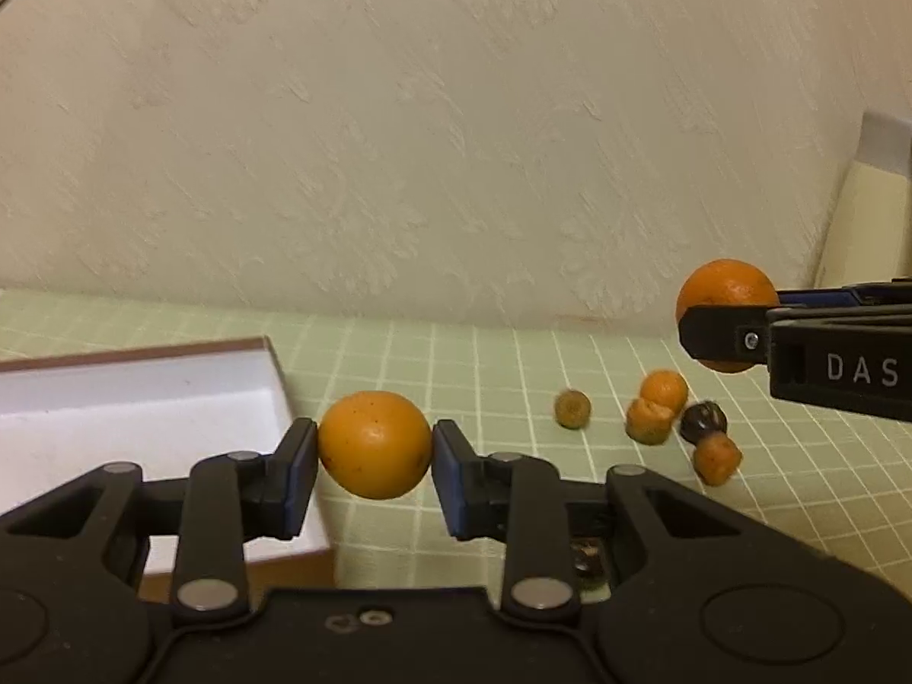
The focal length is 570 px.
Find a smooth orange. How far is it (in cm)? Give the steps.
Pixel: (375, 442)
Opposite edges: (374, 391), (374, 498)
Size in the image = 498 - 391 = 107 px
Physical size ≈ 2.9 cm
Distance from the camera = focal length × physical size / size in the image = 570 × 2.9 / 107 = 15.4 cm
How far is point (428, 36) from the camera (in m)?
0.464
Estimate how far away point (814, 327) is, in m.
0.108
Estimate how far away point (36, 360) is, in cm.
36.3
